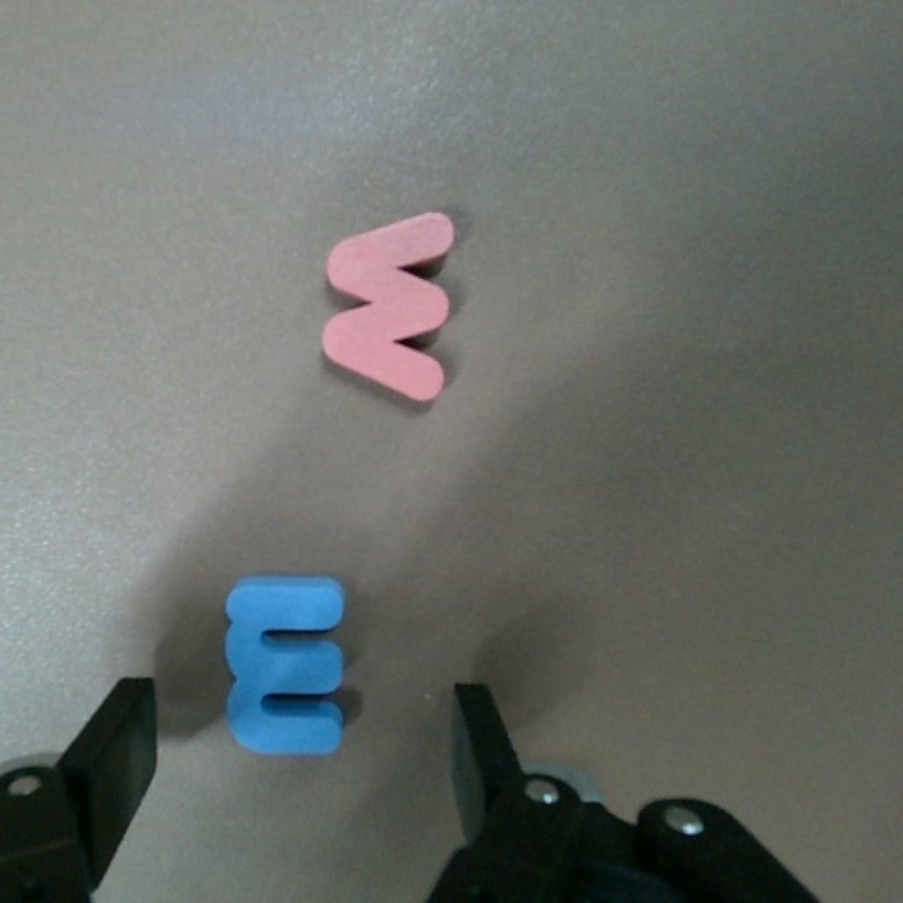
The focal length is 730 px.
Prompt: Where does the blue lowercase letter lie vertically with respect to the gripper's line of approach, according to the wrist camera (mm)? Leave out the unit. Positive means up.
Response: 21

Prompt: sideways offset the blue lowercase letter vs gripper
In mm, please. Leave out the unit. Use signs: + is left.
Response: 2

